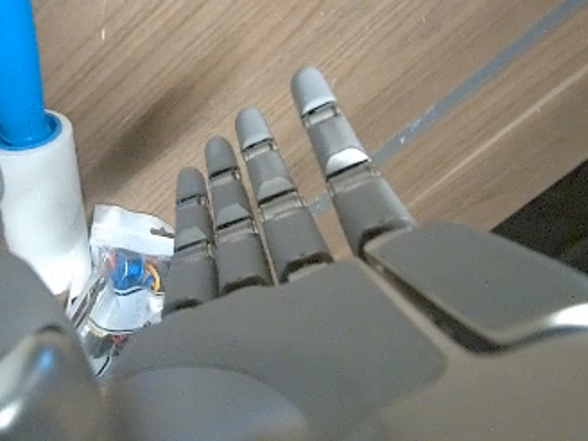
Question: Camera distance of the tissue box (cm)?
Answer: can't see any tissue box

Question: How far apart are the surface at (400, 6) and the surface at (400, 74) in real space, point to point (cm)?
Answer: 5.4

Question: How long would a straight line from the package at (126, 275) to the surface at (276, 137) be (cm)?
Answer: 15.2

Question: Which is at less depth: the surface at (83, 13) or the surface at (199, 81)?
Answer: surface at (83, 13)

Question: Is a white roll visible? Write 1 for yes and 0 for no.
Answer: 1

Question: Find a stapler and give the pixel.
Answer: stapler not visible

